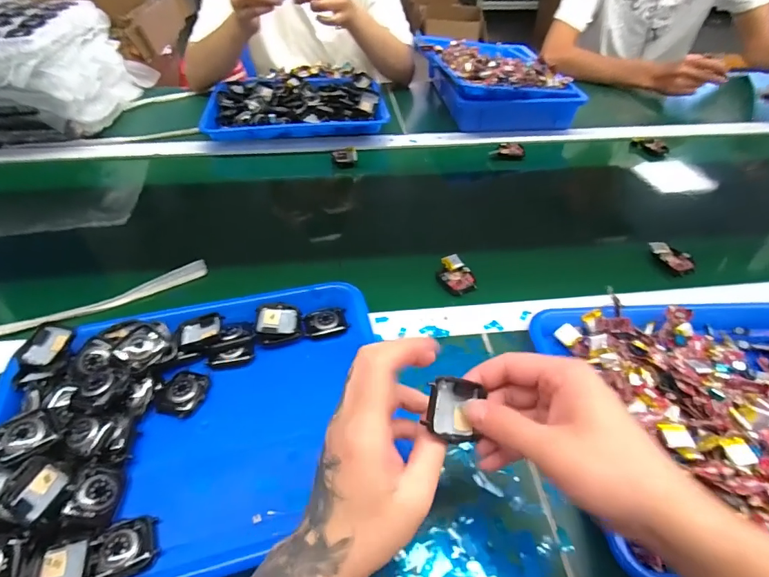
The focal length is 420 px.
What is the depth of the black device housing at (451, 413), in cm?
26.5
